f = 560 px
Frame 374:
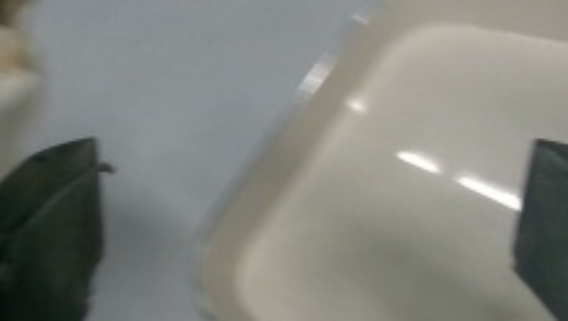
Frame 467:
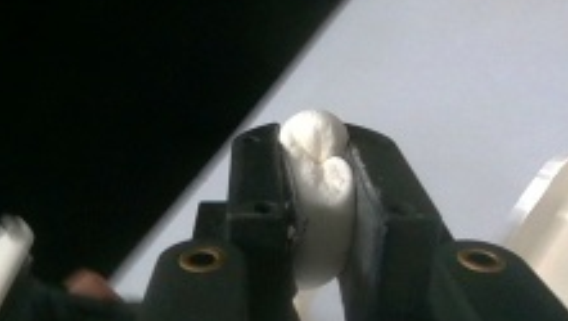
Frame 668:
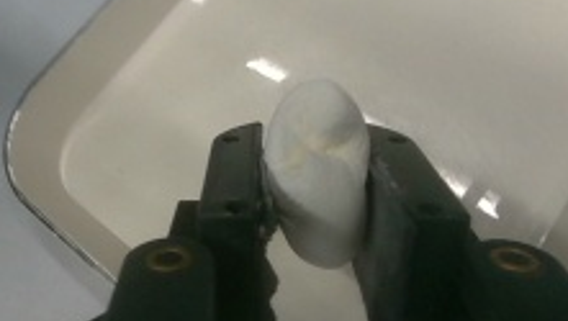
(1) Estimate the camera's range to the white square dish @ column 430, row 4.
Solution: Around 17 centimeters
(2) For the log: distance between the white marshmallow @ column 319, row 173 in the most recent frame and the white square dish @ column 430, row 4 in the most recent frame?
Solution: Around 11 centimeters
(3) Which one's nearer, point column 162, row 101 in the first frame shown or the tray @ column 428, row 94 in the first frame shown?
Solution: The tray @ column 428, row 94 in the first frame shown
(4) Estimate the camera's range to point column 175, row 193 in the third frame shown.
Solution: Around 16 centimeters
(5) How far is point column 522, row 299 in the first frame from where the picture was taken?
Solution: Around 16 centimeters
